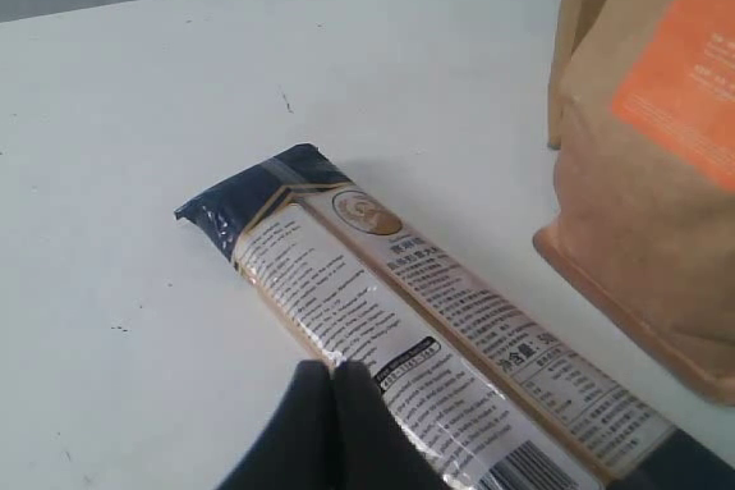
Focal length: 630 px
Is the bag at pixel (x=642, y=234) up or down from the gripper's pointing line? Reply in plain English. It's down.
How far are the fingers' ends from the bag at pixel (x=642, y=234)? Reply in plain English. Around 20.1cm to the bag at pixel (x=642, y=234).
